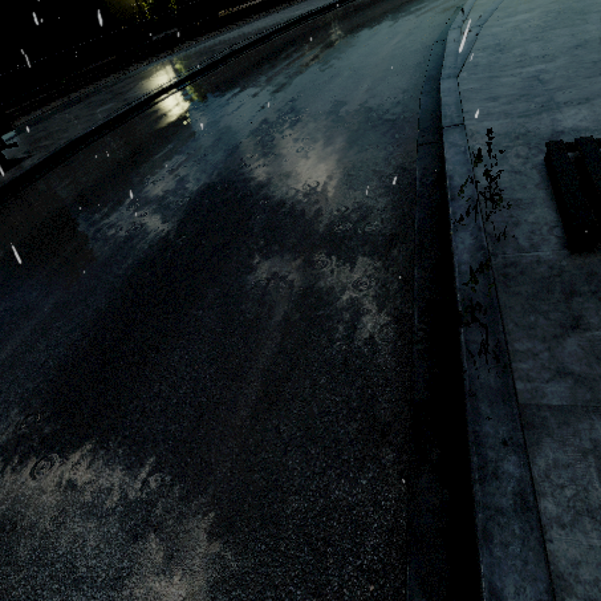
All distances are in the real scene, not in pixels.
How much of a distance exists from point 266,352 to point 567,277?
9.22 feet

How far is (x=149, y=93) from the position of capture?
54.5 feet

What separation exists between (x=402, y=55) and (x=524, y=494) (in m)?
12.5

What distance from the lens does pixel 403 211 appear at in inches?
223

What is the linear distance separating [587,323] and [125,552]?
12.7 feet

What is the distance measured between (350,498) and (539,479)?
3.93ft

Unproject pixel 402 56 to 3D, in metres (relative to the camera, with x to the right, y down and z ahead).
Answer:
(2.83, -6.78, 11.78)

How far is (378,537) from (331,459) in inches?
25.4

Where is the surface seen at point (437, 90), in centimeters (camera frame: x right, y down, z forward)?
(280, -430, 872)

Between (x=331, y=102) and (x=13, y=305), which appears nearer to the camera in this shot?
(x=13, y=305)

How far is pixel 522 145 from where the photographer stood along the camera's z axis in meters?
5.65

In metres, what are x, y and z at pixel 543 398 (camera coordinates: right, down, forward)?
(1.64, 0.66, 2.90)

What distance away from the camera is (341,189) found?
21.8 feet

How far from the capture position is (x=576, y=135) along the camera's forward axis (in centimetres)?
547

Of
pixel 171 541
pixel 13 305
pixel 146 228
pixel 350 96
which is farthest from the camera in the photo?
pixel 350 96

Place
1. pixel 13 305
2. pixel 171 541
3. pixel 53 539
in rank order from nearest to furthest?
pixel 171 541, pixel 53 539, pixel 13 305

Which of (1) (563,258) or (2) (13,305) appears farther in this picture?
(2) (13,305)

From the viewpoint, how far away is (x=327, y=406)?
3626 millimetres

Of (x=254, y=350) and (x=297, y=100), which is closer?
(x=254, y=350)

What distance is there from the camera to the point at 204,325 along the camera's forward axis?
16.1ft

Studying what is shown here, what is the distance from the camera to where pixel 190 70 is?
720 inches

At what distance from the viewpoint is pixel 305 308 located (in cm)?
467

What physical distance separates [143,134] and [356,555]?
43.1ft
